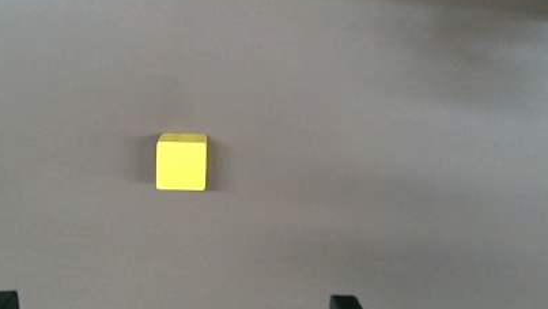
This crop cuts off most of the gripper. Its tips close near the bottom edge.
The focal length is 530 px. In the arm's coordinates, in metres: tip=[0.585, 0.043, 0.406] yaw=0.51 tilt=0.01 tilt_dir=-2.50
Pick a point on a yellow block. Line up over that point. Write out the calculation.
Yellow block: pixel (181, 151)
Going straight down, the gripper lands at: (204, 127)
Error right in the image ≈ -0.022 m
Error up in the image ≈ -0.017 m
Image right, in the arm's axes = (cos(yaw), sin(yaw)) = (cos(0.51), sin(0.51)) = (0.873, 0.488)
Image up, in the arm's axes = (-sin(yaw), cos(yaw)) = (-0.488, 0.873)
Move = error right · image right + error up · image up = -0.022 · (0.873, 0.488) + (-0.017) · (-0.488, 0.873) = (-0.011, -0.026) m
New position = tip + move = (0.585, 0.043) + (-0.011, -0.026) = (0.574, 0.017) m
Distance to move = √((-0.011)² + (-0.026)²) = 0.028 m
Already lined up (within 0.02 m)? 0.028 ≥ 0.02, so no
